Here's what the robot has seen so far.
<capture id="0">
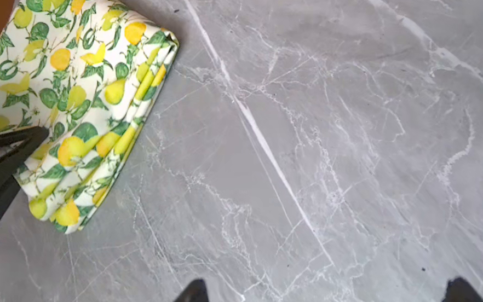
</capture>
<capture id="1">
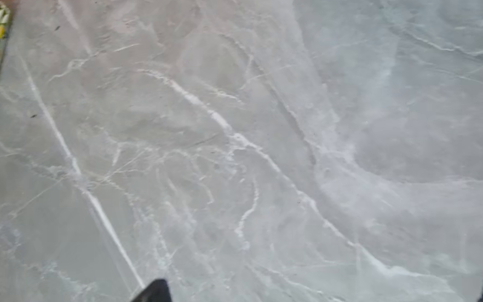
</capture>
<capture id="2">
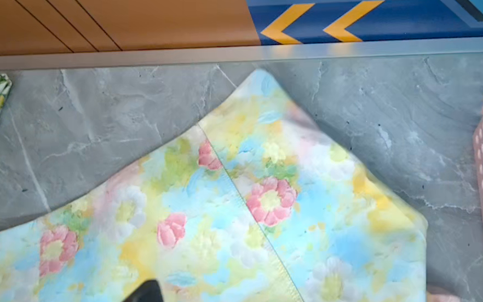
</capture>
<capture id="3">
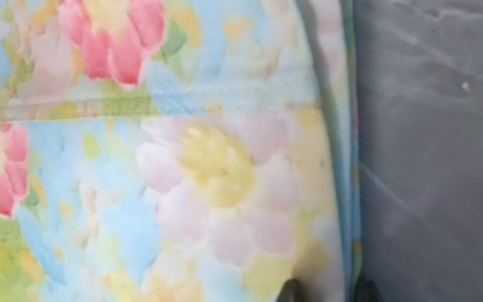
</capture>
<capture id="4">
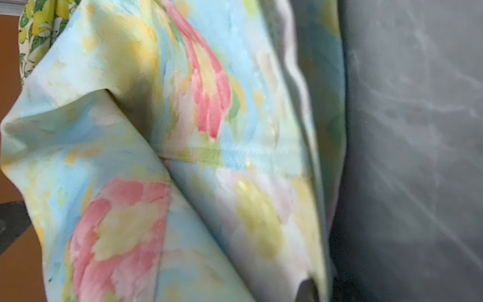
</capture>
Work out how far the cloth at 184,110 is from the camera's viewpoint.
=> 15 centimetres.
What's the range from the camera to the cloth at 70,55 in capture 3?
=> 12 centimetres.
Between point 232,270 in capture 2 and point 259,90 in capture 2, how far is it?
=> 19 centimetres.
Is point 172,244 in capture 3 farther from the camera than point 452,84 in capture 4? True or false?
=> True.
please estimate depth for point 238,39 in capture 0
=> 30 centimetres.
